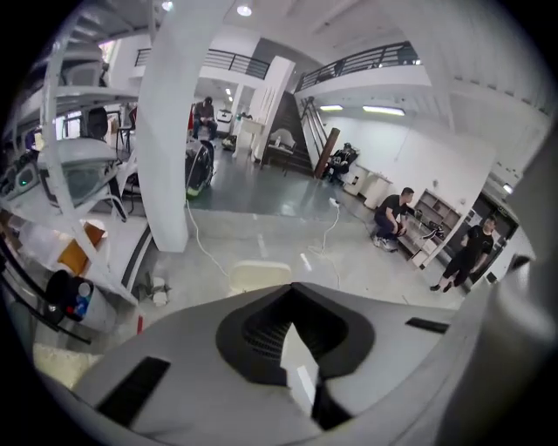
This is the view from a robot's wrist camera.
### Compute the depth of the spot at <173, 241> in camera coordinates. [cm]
74.6 centimeters

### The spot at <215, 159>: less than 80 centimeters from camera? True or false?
false

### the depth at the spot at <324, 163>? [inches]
109.6 inches

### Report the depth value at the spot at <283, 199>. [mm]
1439 millimeters

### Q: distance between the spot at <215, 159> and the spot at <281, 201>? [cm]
136.8 centimeters

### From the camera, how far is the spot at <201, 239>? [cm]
97.9 centimeters

